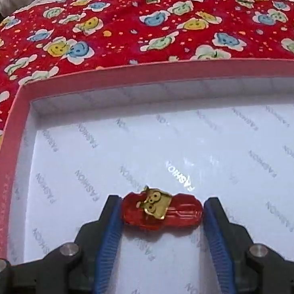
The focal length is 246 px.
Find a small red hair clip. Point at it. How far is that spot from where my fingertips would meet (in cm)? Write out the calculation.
Where the fingertips would meet: at (160, 204), depth ≈ 13.1 cm
Small red hair clip: at (168, 212), depth ≈ 11.6 cm
Ahead = object depth - fingertip depth = 11.6 - 13.1 = -1.5 cm
Right of the fingertips ≈ 0.4 cm
Down from the fingertips ≈ 0.0 cm
Straight-line distance = √(ahead² + right² + down²) = √((-1.5)² + 0.4² + 0.0²) = 1.6 cm
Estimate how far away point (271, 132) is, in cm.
15.7
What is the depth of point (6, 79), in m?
0.204
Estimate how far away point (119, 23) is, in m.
0.269
